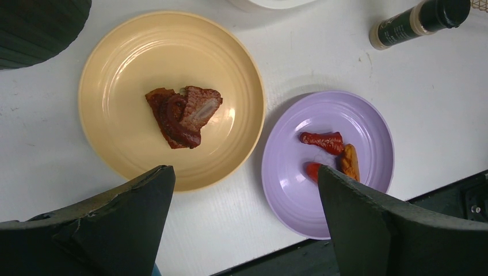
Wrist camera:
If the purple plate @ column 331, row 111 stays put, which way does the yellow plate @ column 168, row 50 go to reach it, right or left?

right

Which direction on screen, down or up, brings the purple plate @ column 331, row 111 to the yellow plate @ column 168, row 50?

up

